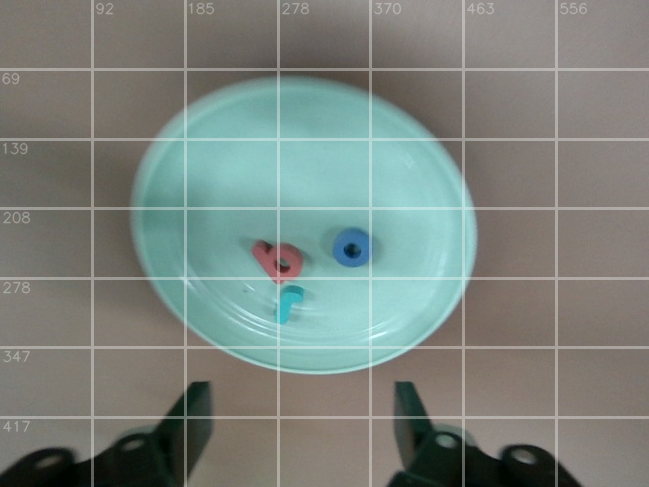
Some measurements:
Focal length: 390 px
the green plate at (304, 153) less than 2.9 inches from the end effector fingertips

no

